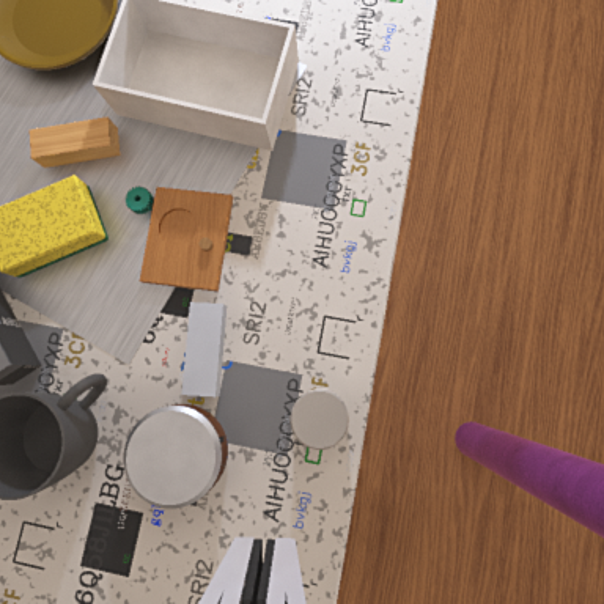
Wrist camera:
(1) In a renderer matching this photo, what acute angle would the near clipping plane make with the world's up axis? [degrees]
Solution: 81 deg
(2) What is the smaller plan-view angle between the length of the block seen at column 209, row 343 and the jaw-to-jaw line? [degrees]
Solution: 88 deg
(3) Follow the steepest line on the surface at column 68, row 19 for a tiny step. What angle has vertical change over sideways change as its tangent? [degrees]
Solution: 0 deg
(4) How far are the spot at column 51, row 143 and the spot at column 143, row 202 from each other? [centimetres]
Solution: 10.8 cm
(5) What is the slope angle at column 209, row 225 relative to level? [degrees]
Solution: 0 deg
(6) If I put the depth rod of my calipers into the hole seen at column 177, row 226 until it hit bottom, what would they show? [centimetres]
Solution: 0.4 cm
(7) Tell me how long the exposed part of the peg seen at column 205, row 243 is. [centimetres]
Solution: 0.8 cm
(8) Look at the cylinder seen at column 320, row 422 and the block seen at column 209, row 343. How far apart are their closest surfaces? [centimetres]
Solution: 7.1 cm
